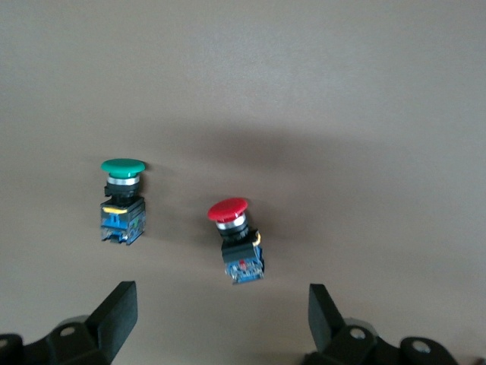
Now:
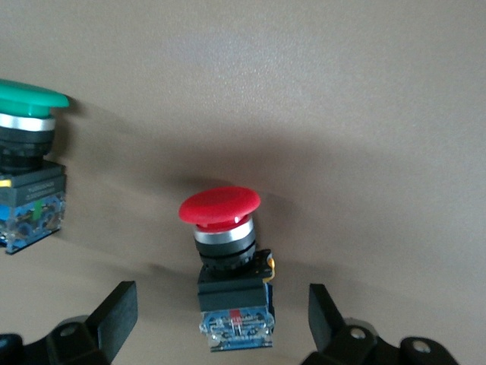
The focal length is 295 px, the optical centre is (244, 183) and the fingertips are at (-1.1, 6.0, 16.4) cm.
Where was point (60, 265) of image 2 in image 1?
[146, 250]
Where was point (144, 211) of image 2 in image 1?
[188, 216]
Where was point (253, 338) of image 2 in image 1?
[253, 274]
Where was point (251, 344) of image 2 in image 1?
[252, 278]
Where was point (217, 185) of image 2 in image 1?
[225, 198]
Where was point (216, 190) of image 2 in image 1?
[224, 201]
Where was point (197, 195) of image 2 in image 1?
[215, 204]
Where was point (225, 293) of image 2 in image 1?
[235, 252]
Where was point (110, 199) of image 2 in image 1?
[169, 212]
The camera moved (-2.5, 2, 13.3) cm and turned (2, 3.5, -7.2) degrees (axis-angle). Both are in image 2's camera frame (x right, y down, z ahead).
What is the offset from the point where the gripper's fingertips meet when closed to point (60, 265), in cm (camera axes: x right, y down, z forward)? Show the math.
In image 1: (146, 250)
Lens distortion: small
Corrected for the turn = (146, 250) rotated by (-2, -3.5, 7.2) degrees = (116, 248)
Parallax in x = 116 - 60 = 56 px
Pixels from centre = 116 - 244 = -128 px
Depth = (focal length * move right - pixels from centre * move ahead) / parallax = (295 * (-2.5) - (-128) * 13.3) / 56 = (-737.5 - (-1702.4)) / 56 = 964.9 / 56 = 17.2 cm
Right of the camera ≈ -10.9 cm
Down from the camera ≈ 4.8 cm
From the fingertips = (right, down, depth) - fingertips = (-10.9, 4.8, 17.2) - (-1.1, 6.0, 16.4) = (-9.8, -1.2, 0.8) cm
Would closing now pinch that exact spot? no
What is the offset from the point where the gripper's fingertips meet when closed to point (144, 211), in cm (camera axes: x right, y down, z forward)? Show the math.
In image 1: (188, 216)
Lens distortion: small
Corrected for the turn = (188, 216) rotated by (-2, -3.5, 7.2) degrees = (164, 218)
Parallax in x = 164 - 144 = 20 px
Pixels from centre = 164 - 244 = -80 px
Depth = (focal length * move right - pixels from centre * move ahead) / parallax = (295 * (-2.5) - (-80) * 13.3) / 20 = (-737.5 - (-1064)) / 20 = 326.5 / 20 = 16.3 cm
Right of the camera = (x - centre x) * depth / focal length = (144 - 244) * 16.3 / 295 = -5.5 cm
Down from the camera = (y - centre y) * depth / focal length = (211 - 183) * 16.3 / 295 = 1.5 cm
From the fingertips = (right, down, depth) - fingertips = (-5.5, 1.5, 16.3) - (-1.1, 6.0, 16.4) = (-4.4, -4.5, -0.1) cm
Would closing now pinch that exact spot? no
